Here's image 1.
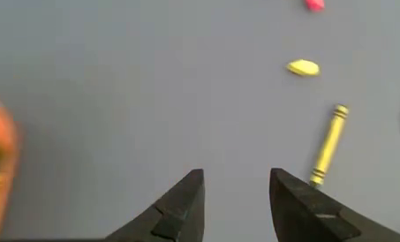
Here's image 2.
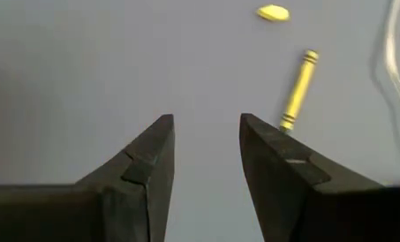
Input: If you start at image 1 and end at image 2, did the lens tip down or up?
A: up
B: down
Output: B
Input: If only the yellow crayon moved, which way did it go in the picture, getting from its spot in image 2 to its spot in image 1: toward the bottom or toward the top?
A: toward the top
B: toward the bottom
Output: B
